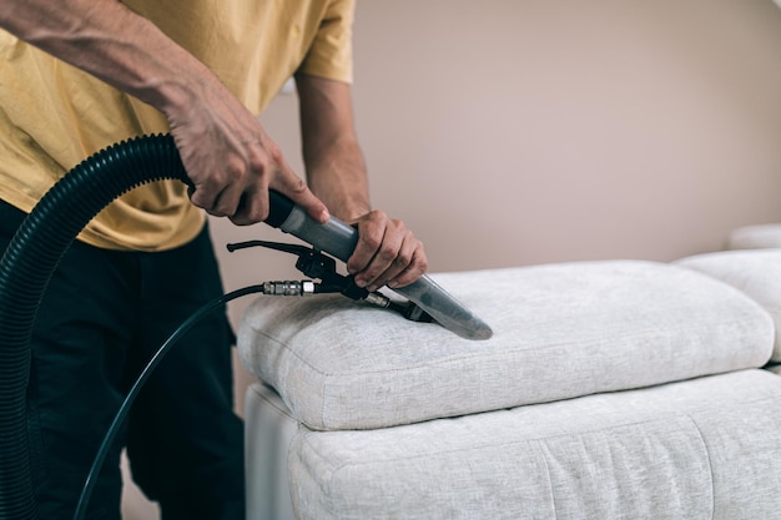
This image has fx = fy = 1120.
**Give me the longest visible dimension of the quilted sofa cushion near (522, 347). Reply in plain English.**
Measured end to end, the quilted sofa cushion near (522, 347) is approximately 0.66 m.

